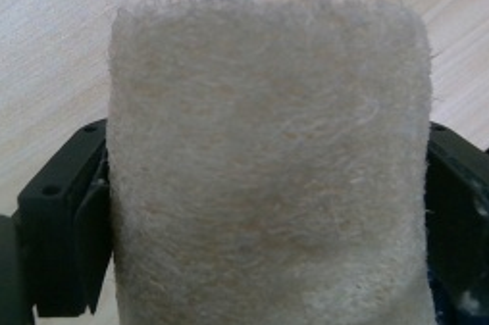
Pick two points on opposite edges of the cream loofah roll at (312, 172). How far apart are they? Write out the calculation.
Physical size ≈ 5.3 cm
Edge pixels: (112, 172), (424, 172)
Size in pixels = 424 - 112 = 312 px
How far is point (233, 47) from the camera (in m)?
0.061
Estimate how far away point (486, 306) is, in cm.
7.1
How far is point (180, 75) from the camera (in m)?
0.064
